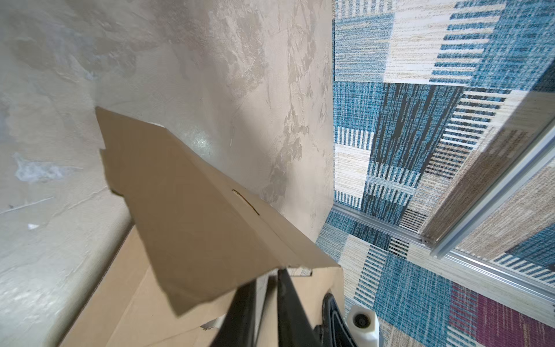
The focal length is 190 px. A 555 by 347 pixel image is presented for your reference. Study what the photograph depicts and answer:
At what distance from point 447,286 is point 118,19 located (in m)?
0.963

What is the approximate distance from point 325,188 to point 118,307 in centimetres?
60.3

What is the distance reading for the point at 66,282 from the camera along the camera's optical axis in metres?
0.144

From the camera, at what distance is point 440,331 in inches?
22.57

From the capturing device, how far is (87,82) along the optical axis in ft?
0.411

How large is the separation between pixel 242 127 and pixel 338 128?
1.414 feet

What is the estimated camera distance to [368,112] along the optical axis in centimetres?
51.1

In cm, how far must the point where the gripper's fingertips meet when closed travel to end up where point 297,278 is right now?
5.6

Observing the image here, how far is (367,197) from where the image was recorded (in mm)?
748

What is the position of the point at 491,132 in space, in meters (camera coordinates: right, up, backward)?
(0.455, 0.068, -0.394)

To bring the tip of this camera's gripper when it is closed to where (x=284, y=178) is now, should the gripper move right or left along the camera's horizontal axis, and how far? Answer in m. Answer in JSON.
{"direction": "right", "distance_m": 0.032}

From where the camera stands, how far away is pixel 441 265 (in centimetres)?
66.7

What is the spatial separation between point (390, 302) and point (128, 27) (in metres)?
0.883

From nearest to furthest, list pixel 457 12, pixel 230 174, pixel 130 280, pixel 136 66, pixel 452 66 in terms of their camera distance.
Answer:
pixel 136 66
pixel 130 280
pixel 230 174
pixel 457 12
pixel 452 66

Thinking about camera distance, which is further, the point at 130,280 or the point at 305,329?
the point at 130,280

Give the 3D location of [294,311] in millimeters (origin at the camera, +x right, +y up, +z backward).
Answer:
(9, -46, -66)

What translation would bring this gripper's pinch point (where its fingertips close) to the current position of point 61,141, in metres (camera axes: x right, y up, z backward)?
(-0.131, 0.067, -0.027)

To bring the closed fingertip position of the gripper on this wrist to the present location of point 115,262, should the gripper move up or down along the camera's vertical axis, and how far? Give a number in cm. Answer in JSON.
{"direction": "down", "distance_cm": 2.6}

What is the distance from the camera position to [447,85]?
0.383m

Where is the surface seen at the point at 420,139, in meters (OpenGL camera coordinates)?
(0.381, 0.067, -0.486)

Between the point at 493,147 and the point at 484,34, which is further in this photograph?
the point at 493,147

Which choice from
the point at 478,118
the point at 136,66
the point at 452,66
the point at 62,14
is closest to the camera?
the point at 62,14

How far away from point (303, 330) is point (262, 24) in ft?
0.907

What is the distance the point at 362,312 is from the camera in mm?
255

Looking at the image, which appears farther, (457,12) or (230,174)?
(457,12)

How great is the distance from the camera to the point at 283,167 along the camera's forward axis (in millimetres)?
373

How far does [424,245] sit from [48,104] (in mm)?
949
